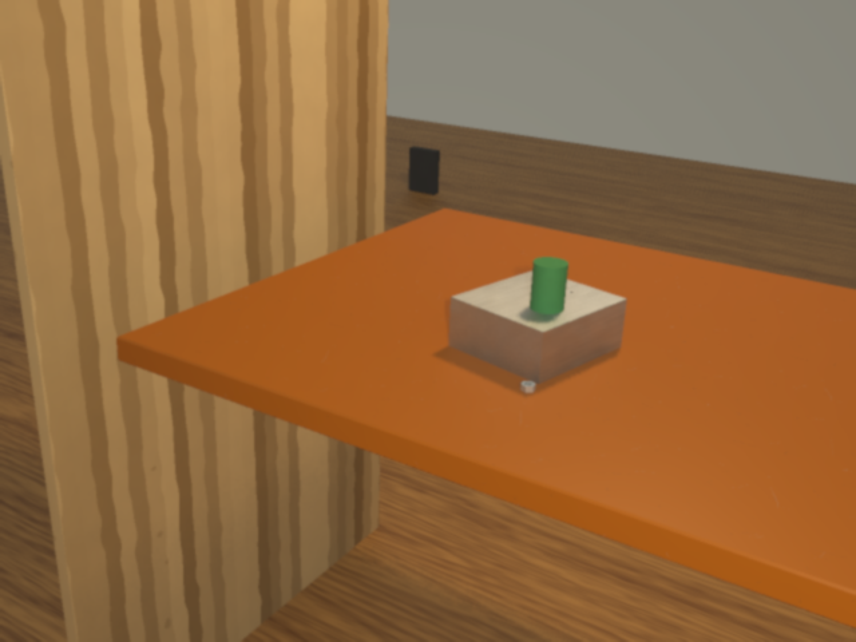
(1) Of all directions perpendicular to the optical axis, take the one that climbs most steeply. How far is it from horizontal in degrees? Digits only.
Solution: 68
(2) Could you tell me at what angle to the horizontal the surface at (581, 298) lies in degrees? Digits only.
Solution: 0
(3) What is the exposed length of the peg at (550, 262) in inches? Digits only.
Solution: 2.0
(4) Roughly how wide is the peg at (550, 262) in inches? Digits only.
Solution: 1.4
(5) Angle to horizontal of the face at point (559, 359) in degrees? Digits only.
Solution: 90
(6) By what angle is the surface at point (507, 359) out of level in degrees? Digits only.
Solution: 90
